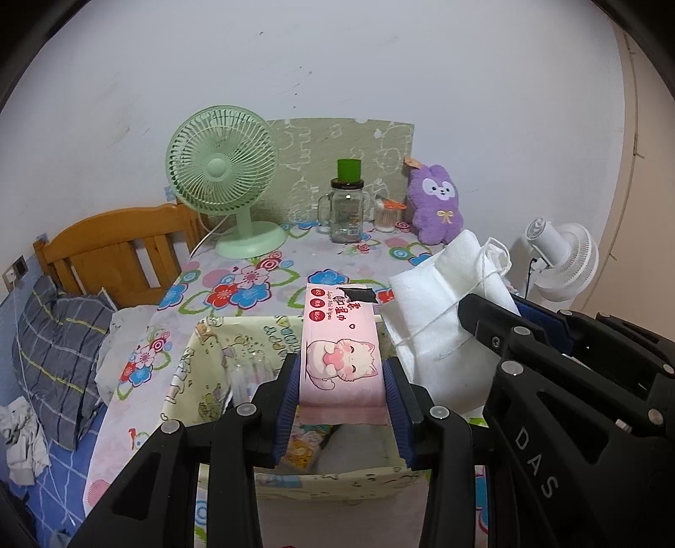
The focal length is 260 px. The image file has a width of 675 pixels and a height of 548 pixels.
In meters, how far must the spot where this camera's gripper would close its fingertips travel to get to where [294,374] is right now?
0.031

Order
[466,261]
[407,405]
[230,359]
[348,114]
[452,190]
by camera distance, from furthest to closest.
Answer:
1. [452,190]
2. [348,114]
3. [230,359]
4. [466,261]
5. [407,405]

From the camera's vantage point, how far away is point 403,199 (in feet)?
2.197

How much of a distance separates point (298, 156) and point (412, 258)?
37.5 cm

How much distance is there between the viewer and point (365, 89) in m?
0.482

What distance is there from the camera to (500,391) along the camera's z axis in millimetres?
62

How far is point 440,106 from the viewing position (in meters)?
0.509

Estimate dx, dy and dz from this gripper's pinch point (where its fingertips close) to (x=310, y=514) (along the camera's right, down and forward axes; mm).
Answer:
(-27, 165, 41)

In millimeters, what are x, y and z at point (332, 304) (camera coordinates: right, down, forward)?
(-5, 5, 148)

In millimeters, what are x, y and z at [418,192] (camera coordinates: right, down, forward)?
(191, -248, 578)

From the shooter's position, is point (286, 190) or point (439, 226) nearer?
point (439, 226)

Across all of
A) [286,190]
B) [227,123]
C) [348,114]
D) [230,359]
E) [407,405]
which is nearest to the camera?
[407,405]

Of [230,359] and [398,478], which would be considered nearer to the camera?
[398,478]

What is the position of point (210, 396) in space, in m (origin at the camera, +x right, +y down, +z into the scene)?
(-0.129, 0.101, 0.222)

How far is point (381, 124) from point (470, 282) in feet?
1.963

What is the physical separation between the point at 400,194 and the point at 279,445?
2.293 feet

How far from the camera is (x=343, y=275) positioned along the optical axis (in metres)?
0.477

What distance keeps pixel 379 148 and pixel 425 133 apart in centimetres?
13.4

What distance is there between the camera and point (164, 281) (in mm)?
709

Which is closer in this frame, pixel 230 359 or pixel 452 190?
pixel 230 359

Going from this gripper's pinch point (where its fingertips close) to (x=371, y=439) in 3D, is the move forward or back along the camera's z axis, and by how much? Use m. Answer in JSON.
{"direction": "forward", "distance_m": 0.101}

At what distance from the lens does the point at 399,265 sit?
20.10 inches

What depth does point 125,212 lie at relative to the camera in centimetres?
54.4

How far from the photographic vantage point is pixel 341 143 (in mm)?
567

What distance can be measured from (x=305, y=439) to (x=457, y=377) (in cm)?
15.4

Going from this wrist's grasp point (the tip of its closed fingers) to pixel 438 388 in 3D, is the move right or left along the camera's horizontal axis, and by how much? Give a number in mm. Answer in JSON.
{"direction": "right", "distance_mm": 51}

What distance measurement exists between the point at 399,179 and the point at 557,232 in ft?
1.729
